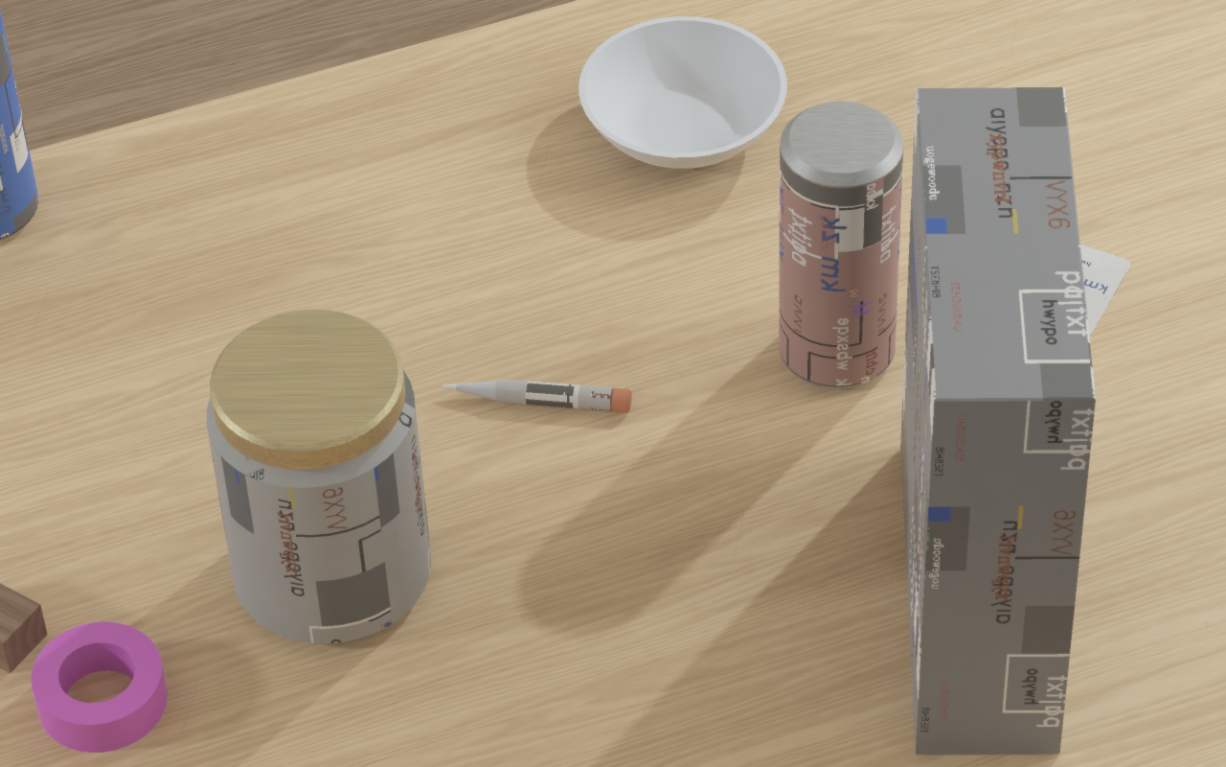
Work out how far the box at (993, 419) is from the camera's viewpoint. Report lengths in metres. Tell me briefly.
The box at (993, 419) has a depth from the camera of 1.32 m.

Where along the depth axis is the can at (839, 244), counting from the camera, in metres? Tell me briefly.
From where the picture was taken, the can at (839, 244) is about 1.54 m away.

Please give distance of the box at (993, 419) from the can at (839, 244). Report lengths in metres. Tell me briefly.
The distance from the box at (993, 419) to the can at (839, 244) is 0.24 m.

